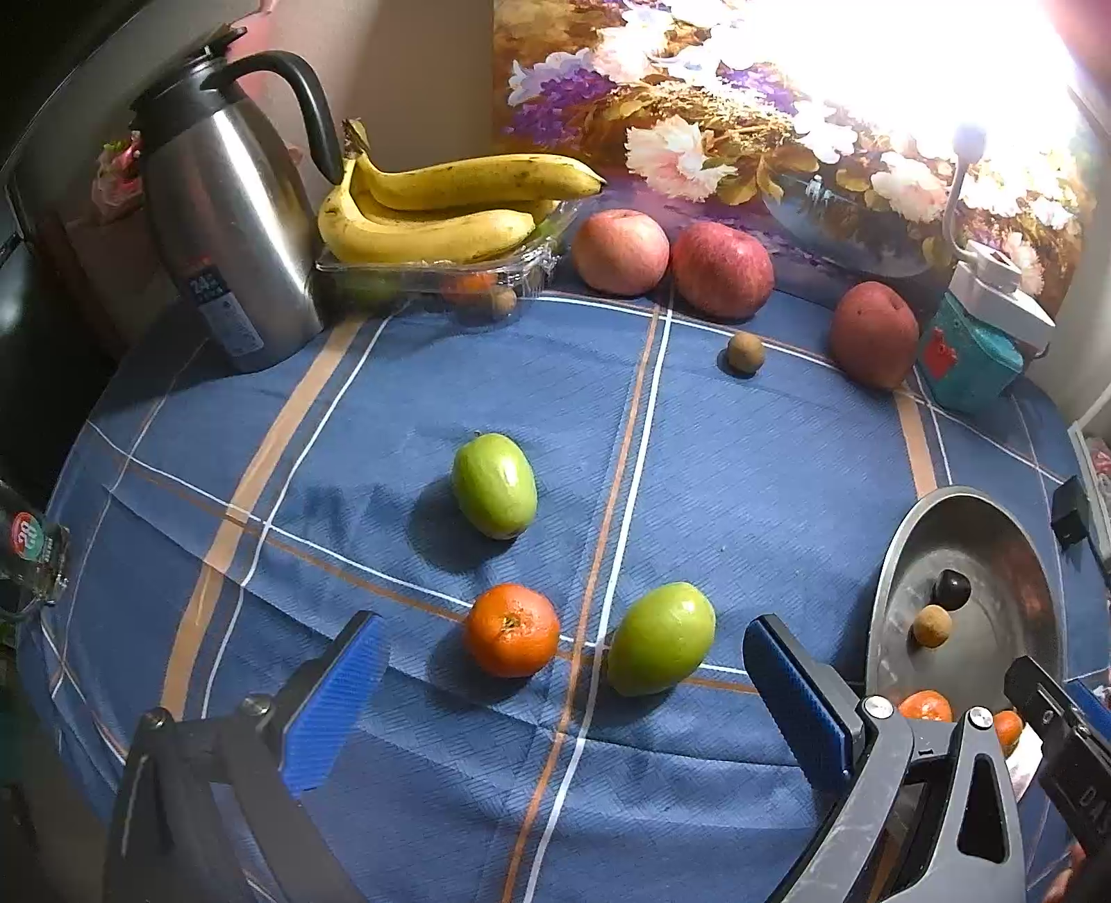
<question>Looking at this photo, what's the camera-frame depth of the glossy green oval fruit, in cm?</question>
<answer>Roughly 15.4 cm from the viewpoint.</answer>
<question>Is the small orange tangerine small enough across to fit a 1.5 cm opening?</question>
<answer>no</answer>
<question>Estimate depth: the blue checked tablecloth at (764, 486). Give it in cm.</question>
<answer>The camera is 21.7 cm from the blue checked tablecloth.</answer>
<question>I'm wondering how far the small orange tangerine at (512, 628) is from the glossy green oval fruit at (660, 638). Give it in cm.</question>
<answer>The distance is about 5.7 cm.</answer>
